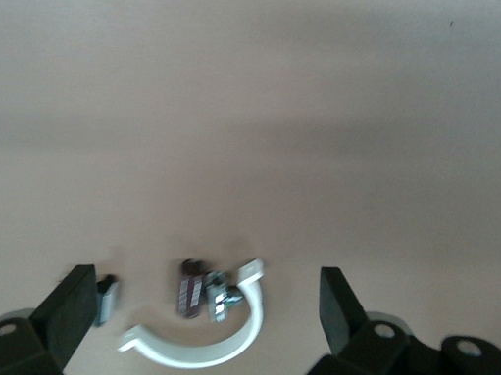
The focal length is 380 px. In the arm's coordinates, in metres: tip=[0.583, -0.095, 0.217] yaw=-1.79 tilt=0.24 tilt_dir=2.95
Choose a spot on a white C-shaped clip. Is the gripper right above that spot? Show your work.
White C-shaped clip: pixel (210, 351)
Going straight down, the gripper lands at: (219, 135)
Error right in the picture ≈ -0.020 m
Error up in the picture ≈ -0.280 m
Picture right, in the arm's axes = (cos(yaw), sin(yaw)) = (cos(-1.79), sin(-1.79)) = (-0.217, -0.976)
Picture up, in the arm's axes = (-sin(yaw), cos(yaw)) = (0.976, -0.217)
Move = error right · picture right + error up · picture up = -0.020 · (-0.217, -0.976) + (-0.280) · (0.976, -0.217) = (-0.269, 0.080) m
Target = tip + move = (0.583, -0.095) + (-0.269, 0.080) = (0.314, -0.015) m
Distance to move = √((-0.269)² + 0.080²) = 0.281 m
Lined up (within 0.02 m)? 0.281 ≥ 0.02, so no
